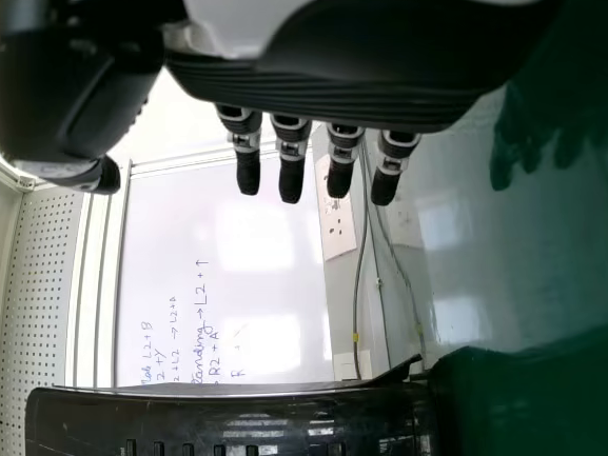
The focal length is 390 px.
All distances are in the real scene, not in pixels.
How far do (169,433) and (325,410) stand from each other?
0.280 feet

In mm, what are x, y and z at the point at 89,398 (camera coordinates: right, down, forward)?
(-127, 103, 194)

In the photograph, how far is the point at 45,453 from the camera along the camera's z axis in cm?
17.4

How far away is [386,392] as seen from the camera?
0.191 meters

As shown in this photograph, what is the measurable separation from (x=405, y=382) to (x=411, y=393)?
0.41 inches

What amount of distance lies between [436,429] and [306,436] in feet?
0.219

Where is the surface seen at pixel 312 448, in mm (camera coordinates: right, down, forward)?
(4, 114, 180)

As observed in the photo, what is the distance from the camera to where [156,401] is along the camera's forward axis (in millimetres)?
194

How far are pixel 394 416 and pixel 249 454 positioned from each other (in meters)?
0.077

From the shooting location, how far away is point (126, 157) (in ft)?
3.114

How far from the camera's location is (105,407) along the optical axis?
0.191 metres

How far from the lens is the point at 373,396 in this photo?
19.0cm

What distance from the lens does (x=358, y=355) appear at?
2.183ft

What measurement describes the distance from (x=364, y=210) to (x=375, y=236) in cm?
6.1

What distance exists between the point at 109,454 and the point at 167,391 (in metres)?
0.060

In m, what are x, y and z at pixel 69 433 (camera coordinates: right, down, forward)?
(-0.137, 0.123, 0.180)

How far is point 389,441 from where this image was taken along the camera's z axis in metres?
0.176

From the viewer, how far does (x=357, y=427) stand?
182 millimetres
